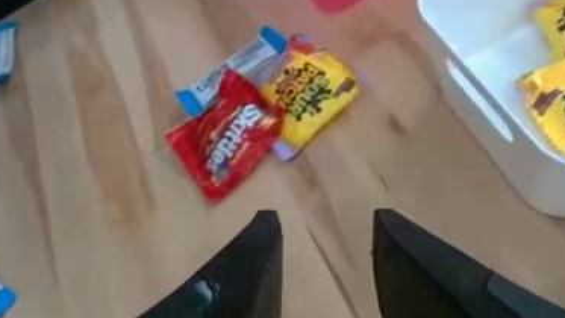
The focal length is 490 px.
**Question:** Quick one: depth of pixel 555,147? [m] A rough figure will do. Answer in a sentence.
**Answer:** From the viewpoint of this photo, pixel 555,147 is 0.27 metres away.

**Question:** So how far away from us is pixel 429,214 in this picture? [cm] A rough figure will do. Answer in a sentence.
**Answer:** The camera sees pixel 429,214 at a depth of 29 centimetres.

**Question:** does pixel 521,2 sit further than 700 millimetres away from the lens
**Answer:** no

